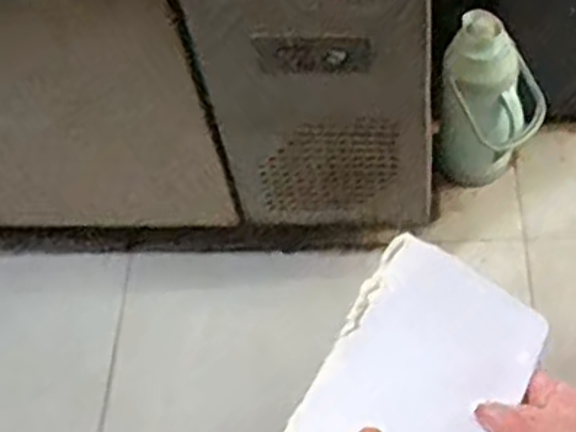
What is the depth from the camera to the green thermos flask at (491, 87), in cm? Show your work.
Opposite edges: (485, 9), (475, 187)
Physical size parallel to the image plane ≈ 34.0 cm
Apparent size = √((485 - 475)² + (187 - 9)²) = 178 px
Focal length ≈ 860 px
Distance = focal length × physical size / apparent size = 860 × 34.0 / 178 = 164.3 cm
